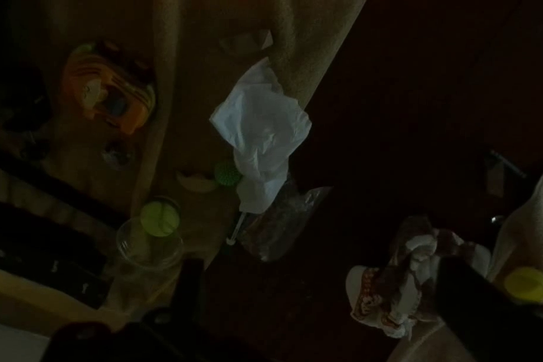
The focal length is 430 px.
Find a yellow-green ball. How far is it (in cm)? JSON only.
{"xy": [160, 218], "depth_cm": 64.7}
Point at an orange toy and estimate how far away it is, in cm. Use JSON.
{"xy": [109, 89], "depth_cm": 54.3}
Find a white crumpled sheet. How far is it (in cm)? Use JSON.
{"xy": [265, 129], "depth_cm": 57.0}
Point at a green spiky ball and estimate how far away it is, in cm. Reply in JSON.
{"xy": [228, 173], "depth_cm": 63.1}
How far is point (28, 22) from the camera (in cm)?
54.9
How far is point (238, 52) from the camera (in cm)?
54.1
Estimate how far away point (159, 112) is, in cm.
59.1
